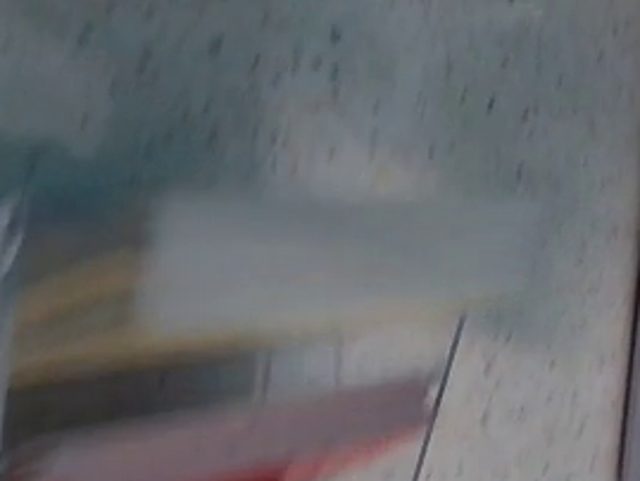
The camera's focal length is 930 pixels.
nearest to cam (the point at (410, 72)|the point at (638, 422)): the point at (410, 72)
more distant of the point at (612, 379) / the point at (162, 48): the point at (612, 379)
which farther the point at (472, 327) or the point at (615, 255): the point at (615, 255)
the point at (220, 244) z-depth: 10.9 cm
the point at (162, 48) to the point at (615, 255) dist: 22.7 cm
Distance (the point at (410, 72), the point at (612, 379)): 18.6 cm
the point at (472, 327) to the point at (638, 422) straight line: 13.2 cm
